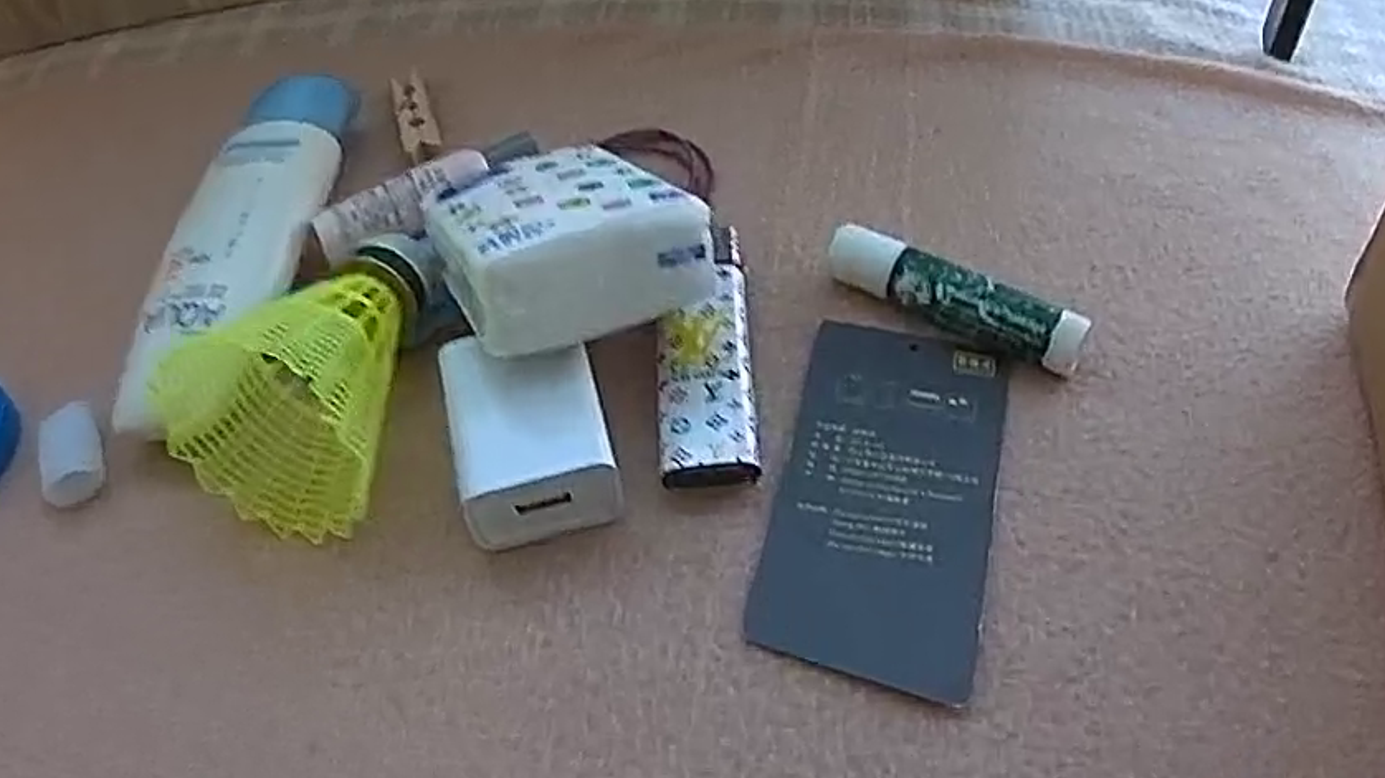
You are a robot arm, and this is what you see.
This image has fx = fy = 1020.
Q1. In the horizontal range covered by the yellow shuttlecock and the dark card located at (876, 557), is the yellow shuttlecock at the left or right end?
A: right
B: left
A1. B: left

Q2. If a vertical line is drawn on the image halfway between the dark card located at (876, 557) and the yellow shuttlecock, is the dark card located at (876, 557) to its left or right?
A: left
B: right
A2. B: right

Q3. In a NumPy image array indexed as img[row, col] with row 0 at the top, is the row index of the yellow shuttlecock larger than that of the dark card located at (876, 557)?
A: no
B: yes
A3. A: no

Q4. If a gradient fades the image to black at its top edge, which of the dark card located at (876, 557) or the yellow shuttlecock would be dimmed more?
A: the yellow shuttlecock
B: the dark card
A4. A: the yellow shuttlecock

